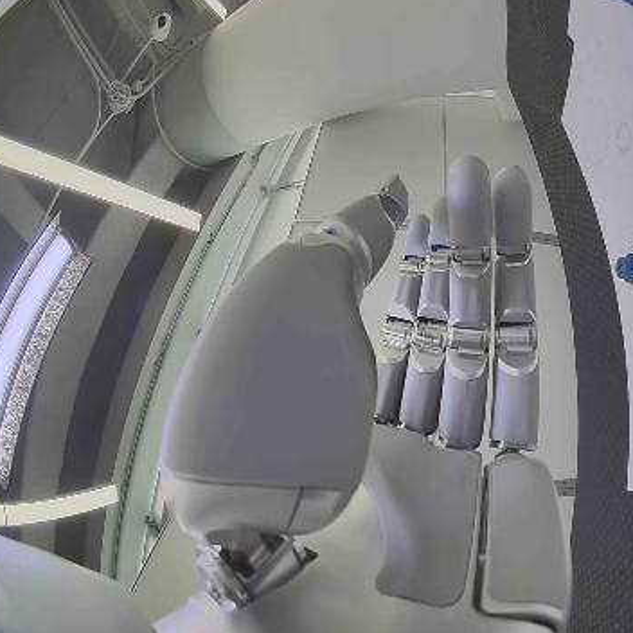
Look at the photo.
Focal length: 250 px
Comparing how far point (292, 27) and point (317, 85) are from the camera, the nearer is point (292, 27).
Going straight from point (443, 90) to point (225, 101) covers 47.8 inches.
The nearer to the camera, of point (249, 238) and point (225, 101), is point (225, 101).
